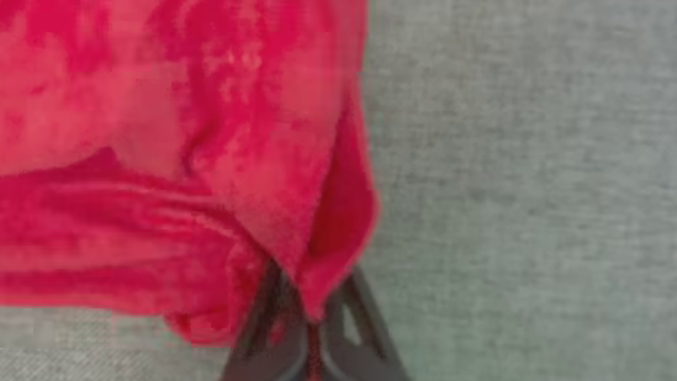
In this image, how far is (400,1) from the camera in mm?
108

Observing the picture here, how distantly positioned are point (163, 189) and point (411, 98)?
1.79 inches

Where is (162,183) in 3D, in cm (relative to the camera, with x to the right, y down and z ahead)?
(-3.0, -0.1, 10.1)

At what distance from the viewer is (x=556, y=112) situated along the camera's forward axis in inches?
4.34

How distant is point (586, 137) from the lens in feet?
0.363

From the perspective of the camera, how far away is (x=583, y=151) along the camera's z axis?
11.1 cm

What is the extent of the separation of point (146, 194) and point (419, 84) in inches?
2.01

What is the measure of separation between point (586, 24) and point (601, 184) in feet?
0.094

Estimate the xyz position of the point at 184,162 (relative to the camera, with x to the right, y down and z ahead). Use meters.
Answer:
(-0.026, -0.005, 0.099)

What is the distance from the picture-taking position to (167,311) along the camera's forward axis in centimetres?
10.1

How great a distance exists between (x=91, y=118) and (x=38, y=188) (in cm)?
1.6

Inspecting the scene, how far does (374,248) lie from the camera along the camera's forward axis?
0.351 ft

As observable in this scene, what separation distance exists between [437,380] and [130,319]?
5.6 centimetres

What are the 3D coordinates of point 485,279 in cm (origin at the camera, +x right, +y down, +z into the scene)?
(2.6, 1.6, 10.9)

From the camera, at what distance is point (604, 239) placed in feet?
0.363

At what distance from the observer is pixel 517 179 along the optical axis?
109 millimetres

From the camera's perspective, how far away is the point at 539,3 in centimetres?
11.1
